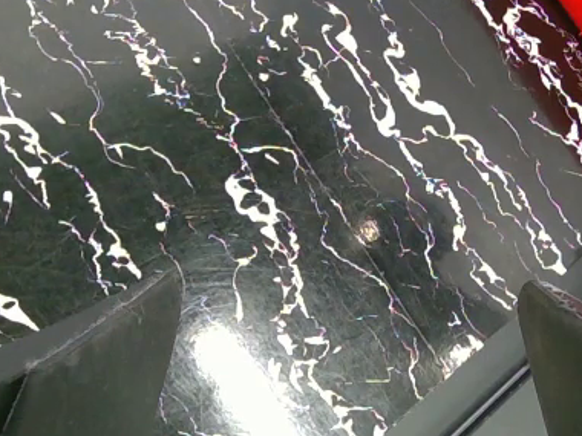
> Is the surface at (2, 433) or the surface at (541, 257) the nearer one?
The surface at (2, 433)
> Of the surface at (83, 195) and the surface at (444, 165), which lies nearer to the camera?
The surface at (83, 195)
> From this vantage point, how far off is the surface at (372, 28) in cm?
48.6 cm
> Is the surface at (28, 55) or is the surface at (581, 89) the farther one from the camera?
The surface at (581, 89)
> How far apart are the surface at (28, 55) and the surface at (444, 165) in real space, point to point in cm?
30.5 cm
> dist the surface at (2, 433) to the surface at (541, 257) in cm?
45.4 cm
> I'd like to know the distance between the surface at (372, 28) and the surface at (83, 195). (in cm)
26.0 cm
